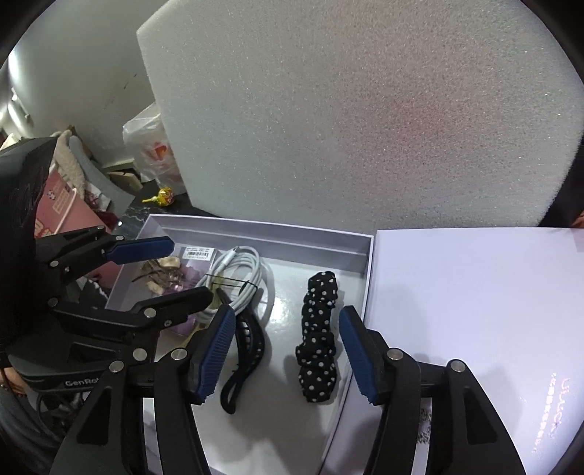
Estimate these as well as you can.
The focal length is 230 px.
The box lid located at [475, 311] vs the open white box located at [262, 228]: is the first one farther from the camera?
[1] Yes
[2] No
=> 2
